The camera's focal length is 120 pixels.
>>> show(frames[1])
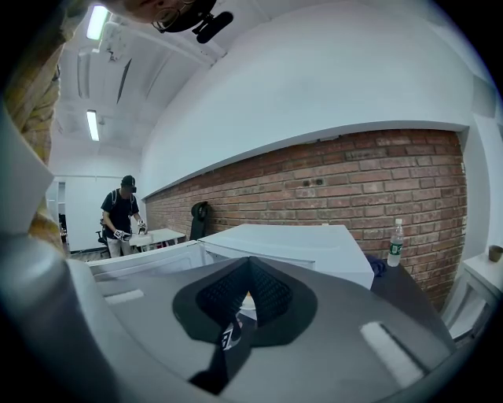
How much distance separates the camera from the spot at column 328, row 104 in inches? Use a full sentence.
The spot at column 328, row 104 is at a depth of 16.6 inches.
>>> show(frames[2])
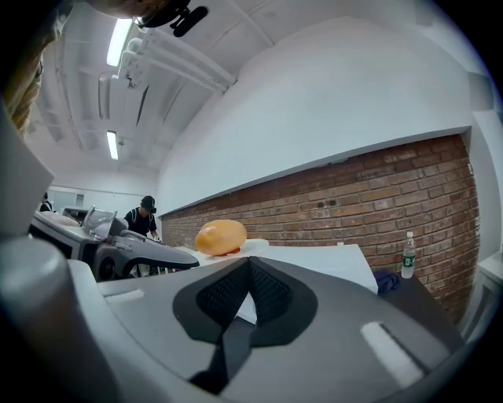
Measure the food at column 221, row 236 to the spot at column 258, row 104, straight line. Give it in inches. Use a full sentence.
A string stretched from the food at column 221, row 236 to the spot at column 258, row 104 would measure 42.7 inches.
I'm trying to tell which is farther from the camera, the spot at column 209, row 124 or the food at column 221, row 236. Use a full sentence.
Given the spot at column 209, row 124 and the food at column 221, row 236, the farther one from the lens is the spot at column 209, row 124.
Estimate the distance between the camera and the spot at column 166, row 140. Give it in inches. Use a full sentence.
From the look of it, the spot at column 166, row 140 is 90.9 inches from the camera.
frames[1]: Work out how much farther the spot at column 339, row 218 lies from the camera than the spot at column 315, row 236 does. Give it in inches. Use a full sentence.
How much farther the spot at column 339, row 218 is than the spot at column 315, row 236 from the camera: 9.1 inches.
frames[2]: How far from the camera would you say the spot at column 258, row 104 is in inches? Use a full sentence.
Along the camera's viewing axis, the spot at column 258, row 104 is 33.2 inches out.
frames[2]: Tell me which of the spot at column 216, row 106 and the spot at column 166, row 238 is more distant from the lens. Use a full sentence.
Between the spot at column 216, row 106 and the spot at column 166, row 238, the greater distance from the camera belongs to the spot at column 166, row 238.
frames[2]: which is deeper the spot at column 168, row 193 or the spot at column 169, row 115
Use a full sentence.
Comparing the spot at column 168, row 193 with the spot at column 169, row 115, the object at greater depth is the spot at column 168, row 193.
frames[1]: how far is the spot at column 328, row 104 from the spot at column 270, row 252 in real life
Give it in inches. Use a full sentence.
The vector from the spot at column 270, row 252 to the spot at column 328, row 104 has a length of 27.0 inches.
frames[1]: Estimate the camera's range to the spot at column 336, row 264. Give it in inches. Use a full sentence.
From the lens, the spot at column 336, row 264 is about 6.1 inches away.
